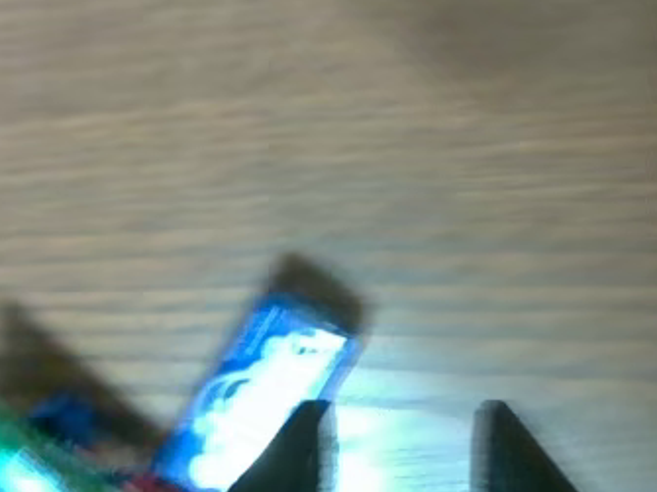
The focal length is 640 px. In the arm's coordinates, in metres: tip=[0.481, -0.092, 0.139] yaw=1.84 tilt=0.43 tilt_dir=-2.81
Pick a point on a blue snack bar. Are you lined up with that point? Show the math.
Blue snack bar: pixel (291, 351)
Spot straight below the gripper: (408, 284)
Error right in the image ≈ -0.041 m
Error up in the image ≈ -0.021 m
Image right, in the arm's axes = (cos(yaw), sin(yaw)) = (cos(1.84), sin(1.84)) = (-0.266, 0.964)
Image up, in the arm's axes = (-sin(yaw), cos(yaw)) = (-0.964, -0.266)
Move = error right × image right + error up × image up = -0.041 × (-0.266, 0.964) + (-0.021) × (-0.964, -0.266) = (0.031, -0.034) m
New position = tip + move = (0.481, -0.092) + (0.031, -0.034) = (0.512, -0.126) m
Distance to move = √(0.031² + (-0.034)²) = 0.046 m
Lined up (within 0.02 m)? 0.046 ≥ 0.02, so no
